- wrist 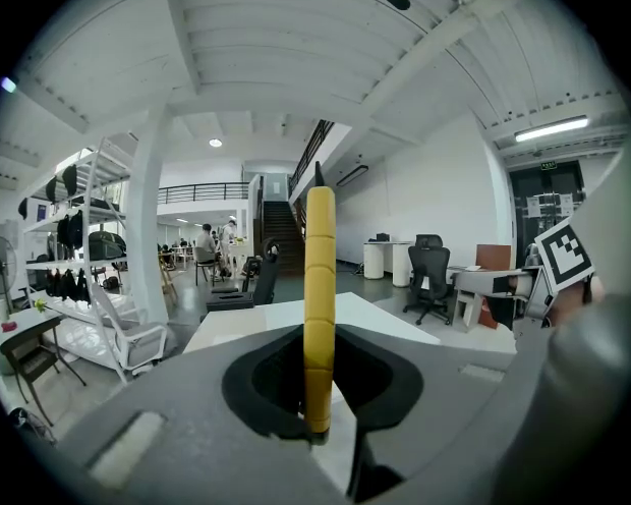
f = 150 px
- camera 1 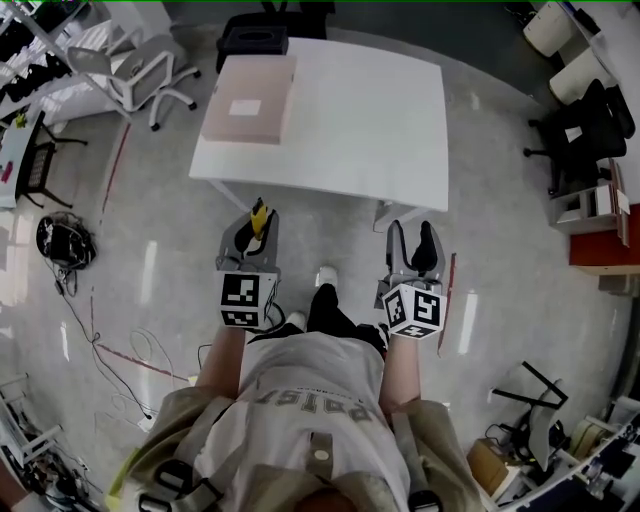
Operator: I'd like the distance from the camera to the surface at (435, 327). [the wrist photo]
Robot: 1.54 m
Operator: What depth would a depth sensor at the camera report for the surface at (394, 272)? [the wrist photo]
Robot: 2.44 m
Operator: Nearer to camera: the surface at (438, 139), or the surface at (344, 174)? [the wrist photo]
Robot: the surface at (438, 139)
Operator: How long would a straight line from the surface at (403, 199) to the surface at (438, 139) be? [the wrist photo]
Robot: 1.22 m
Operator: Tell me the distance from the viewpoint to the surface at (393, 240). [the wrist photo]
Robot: 2.99 m
